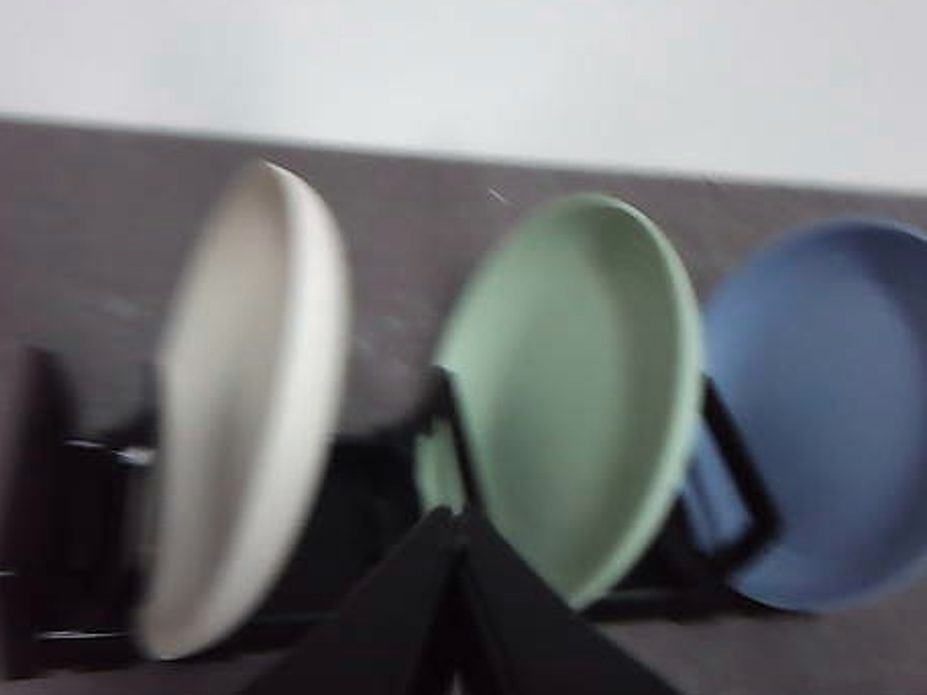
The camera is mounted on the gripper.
Prompt: Quick one: lateral offset from the jaws to the blue plate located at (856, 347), in centimetres?
Response: right: 20.9

Prompt: How far past the fingertips, in the pointing direction, is the blue plate, in centimetres? Leave out the unit.
Response: 33.8

